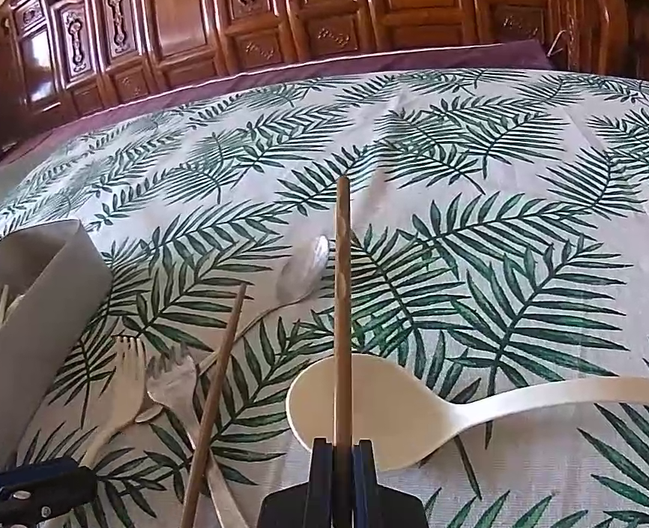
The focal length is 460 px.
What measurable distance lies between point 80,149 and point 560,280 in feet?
2.32

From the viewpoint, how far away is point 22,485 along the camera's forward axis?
0.15m

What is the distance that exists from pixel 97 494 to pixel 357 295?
17.1 cm

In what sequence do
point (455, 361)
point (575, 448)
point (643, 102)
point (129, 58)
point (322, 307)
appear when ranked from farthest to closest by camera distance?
point (129, 58) > point (643, 102) > point (322, 307) > point (455, 361) > point (575, 448)

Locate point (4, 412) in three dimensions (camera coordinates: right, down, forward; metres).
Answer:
(-0.187, 0.076, 0.210)

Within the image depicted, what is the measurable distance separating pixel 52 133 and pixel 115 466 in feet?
5.50

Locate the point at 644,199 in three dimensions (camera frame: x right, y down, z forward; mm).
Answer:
(224, -55, 268)

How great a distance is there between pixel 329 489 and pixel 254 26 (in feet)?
4.38

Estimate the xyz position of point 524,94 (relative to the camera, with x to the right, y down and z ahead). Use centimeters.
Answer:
(21.1, -19.1, 44.3)

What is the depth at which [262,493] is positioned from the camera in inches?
6.67

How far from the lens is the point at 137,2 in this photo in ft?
4.08

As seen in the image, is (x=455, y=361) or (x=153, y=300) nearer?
(x=455, y=361)

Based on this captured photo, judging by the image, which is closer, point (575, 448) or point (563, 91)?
point (575, 448)

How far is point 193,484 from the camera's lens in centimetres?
17.6

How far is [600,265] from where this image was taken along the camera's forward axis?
226mm

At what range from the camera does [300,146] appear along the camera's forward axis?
1.381 ft

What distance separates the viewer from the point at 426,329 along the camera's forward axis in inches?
8.65

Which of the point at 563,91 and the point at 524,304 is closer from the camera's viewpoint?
the point at 524,304

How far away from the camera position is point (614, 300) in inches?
8.15

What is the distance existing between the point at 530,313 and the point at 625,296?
5.8 cm

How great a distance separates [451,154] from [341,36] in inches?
37.13

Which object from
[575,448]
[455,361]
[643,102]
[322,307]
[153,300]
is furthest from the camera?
[643,102]

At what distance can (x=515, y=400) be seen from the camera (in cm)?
15.7
